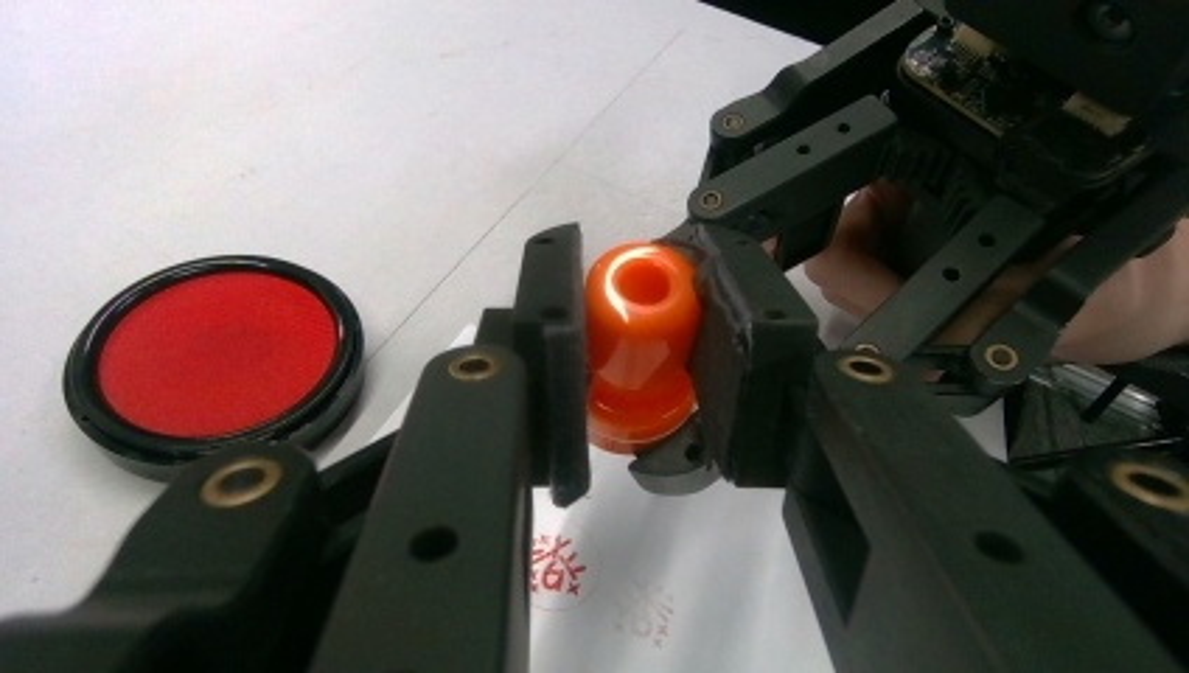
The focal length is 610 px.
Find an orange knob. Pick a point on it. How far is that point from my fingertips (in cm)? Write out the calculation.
Where the fingertips would meet: at (621, 310), depth ≈ 10.8 cm
Orange knob: at (640, 298), depth ≈ 9.9 cm
Forward = object depth - fingertip depth = 9.9 - 10.8 = -0.9 cm
Right of the fingertips ≈ 0.3 cm
Down from the fingertips ≈ -0.2 cm
Straight-line distance = √(forward² + right² + down²) = √((-0.9)² + 0.3² + (-0.2)²) = 1.0 cm
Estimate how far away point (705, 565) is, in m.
0.161
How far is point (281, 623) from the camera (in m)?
0.052
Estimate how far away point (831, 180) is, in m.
0.137
